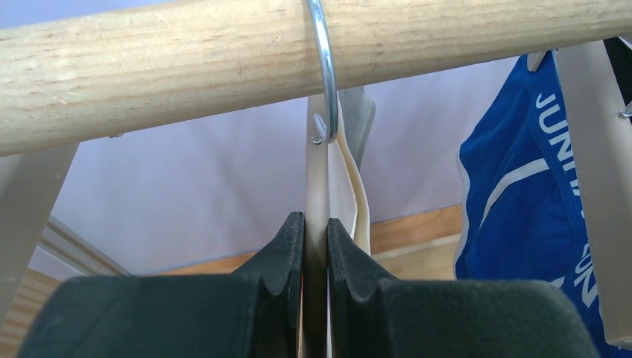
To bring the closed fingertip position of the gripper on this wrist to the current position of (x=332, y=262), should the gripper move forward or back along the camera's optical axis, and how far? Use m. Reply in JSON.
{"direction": "back", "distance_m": 0.056}

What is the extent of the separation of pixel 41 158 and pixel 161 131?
0.836 feet

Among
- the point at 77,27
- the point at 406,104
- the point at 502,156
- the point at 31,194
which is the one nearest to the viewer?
the point at 77,27

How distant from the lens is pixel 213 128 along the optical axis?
16.08 inches

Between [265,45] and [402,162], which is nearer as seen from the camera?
[265,45]

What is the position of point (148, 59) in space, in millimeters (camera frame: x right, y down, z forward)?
(-38, -27, 69)

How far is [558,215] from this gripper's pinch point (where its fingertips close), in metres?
0.180

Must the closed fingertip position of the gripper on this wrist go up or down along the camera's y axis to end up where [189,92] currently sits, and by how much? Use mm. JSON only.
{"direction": "up", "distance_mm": 39}

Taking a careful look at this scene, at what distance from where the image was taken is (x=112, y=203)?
0.473 metres

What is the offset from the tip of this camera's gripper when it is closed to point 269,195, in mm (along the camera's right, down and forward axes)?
(-86, 4, 387)

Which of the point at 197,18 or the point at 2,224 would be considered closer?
the point at 197,18

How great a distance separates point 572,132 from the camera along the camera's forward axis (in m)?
0.169

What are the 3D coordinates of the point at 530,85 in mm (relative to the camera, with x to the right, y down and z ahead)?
(165, -76, 251)

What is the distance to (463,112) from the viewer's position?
488 mm

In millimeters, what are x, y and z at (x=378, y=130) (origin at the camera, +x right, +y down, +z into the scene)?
(84, -77, 477)

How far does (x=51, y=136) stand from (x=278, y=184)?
1.458ft

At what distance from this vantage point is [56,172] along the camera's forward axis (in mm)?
161

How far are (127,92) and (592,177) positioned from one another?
0.605 feet

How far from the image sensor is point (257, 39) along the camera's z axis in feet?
0.235

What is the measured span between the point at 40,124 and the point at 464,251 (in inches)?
13.47

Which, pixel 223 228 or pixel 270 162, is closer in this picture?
pixel 270 162

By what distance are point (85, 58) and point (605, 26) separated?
0.420ft

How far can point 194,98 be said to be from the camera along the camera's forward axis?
0.245ft

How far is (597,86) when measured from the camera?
0.162m

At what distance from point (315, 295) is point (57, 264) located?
56.9 cm

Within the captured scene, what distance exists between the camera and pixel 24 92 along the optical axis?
0.220ft

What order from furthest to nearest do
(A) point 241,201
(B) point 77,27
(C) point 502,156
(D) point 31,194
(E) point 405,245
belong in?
1. (E) point 405,245
2. (A) point 241,201
3. (C) point 502,156
4. (D) point 31,194
5. (B) point 77,27
